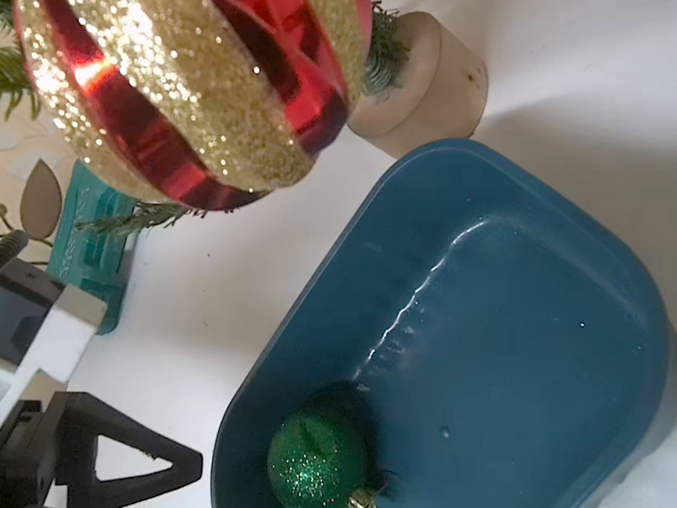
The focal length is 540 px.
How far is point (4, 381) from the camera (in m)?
0.241
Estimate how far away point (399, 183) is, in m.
0.291
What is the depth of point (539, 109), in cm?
29.7
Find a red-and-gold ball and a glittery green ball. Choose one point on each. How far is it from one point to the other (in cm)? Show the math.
Red-and-gold ball: pixel (193, 6), depth ≈ 9.0 cm
Glittery green ball: pixel (316, 464), depth ≈ 30.6 cm
Gap in the image plane ≈ 14.9 cm
Depth gap = 30.6 − 9.0 = 21.6 cm
Total distance = √(gap in the image plane² + depth gap²) = √(14.9² + 21.6²) = 26.2 cm
